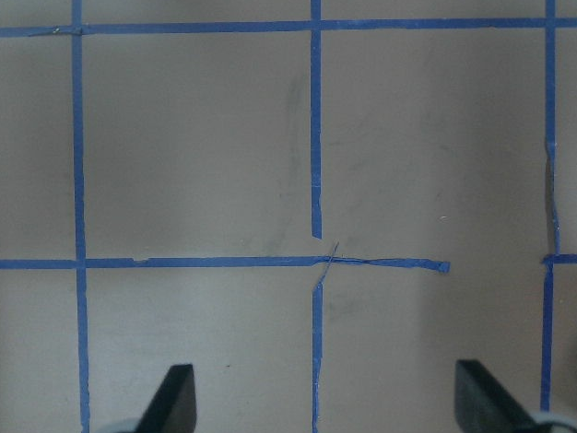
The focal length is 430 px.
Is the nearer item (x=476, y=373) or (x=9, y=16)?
(x=476, y=373)

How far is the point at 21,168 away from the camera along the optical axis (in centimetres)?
43.6

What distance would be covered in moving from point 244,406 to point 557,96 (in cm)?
44.9

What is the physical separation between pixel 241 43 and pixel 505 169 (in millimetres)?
294

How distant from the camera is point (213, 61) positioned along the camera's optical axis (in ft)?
1.410

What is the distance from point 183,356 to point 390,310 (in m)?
0.218

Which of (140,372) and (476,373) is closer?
(476,373)

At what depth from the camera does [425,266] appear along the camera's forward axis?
1.432ft

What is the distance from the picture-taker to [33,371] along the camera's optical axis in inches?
17.53

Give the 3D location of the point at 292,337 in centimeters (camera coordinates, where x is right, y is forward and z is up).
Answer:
(0.4, 44.1, -12.5)

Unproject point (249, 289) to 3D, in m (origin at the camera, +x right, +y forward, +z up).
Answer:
(-0.040, 0.439, -0.075)

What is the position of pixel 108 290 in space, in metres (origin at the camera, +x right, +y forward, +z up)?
(-0.186, 0.441, -0.076)

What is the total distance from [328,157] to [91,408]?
1.177ft

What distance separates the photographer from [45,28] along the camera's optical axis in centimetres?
43.0

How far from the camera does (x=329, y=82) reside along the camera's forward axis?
42.9cm

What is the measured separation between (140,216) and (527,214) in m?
0.394

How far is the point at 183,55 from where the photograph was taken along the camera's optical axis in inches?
16.92

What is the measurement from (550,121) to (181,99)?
372 millimetres

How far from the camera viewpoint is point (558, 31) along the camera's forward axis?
16.71 inches

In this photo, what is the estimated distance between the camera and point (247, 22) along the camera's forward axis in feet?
1.404
